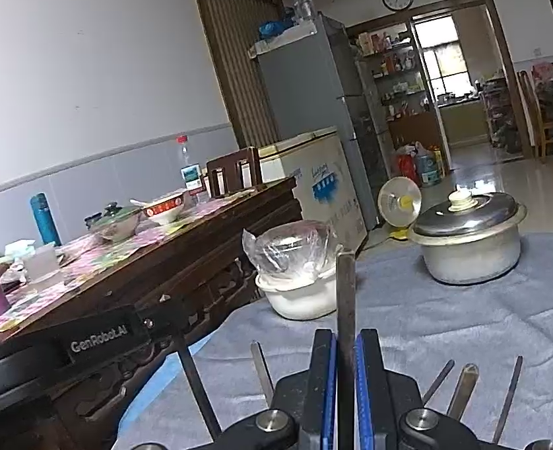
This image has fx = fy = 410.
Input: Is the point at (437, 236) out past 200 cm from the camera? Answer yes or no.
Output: No.
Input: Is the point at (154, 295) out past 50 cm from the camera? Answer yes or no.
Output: Yes.
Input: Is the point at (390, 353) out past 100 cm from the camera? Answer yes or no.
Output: No.
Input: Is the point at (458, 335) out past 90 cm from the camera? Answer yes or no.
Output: No.
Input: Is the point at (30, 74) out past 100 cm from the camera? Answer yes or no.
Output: Yes.
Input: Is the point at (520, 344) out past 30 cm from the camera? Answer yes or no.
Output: Yes.
